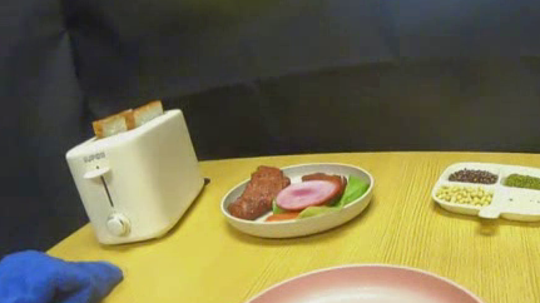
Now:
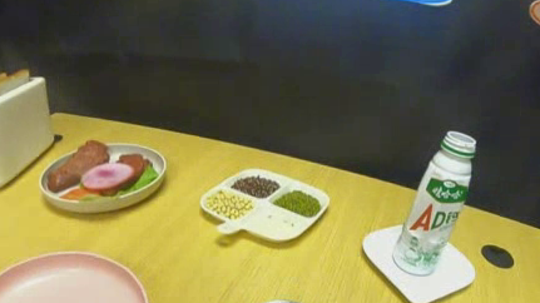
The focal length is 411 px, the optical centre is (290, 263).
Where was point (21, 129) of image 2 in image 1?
[176, 162]
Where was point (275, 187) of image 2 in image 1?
[490, 174]
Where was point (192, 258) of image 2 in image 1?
[465, 252]
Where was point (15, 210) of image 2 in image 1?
[200, 253]
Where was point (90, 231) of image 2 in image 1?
[321, 252]
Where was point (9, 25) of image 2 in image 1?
[94, 81]
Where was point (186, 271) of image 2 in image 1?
[470, 266]
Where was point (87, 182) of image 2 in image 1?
[284, 204]
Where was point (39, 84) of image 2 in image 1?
[177, 115]
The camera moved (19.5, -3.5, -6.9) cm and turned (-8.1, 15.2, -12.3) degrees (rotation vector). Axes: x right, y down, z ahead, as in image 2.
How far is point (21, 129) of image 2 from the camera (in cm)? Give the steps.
Same point in image 1: (176, 162)
Lens distortion: too large to triangulate
Estimated depth ~ 56.3 cm
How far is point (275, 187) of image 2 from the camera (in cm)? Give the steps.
Same point in image 1: (490, 174)
Lens distortion: too large to triangulate
Estimated depth ~ 61.6 cm
